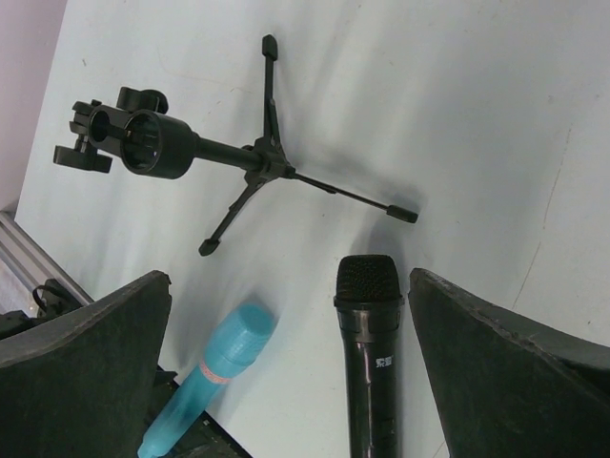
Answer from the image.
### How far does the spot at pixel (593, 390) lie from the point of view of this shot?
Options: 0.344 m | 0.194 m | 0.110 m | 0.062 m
0.062 m

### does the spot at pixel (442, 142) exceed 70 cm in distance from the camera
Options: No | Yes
No

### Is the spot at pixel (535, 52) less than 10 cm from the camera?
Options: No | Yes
No

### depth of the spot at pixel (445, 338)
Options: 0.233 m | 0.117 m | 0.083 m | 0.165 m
0.117 m

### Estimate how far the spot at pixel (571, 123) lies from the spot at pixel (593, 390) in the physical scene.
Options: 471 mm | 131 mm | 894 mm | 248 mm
248 mm

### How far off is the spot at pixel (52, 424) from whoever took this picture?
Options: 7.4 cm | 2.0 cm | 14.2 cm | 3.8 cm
7.4 cm

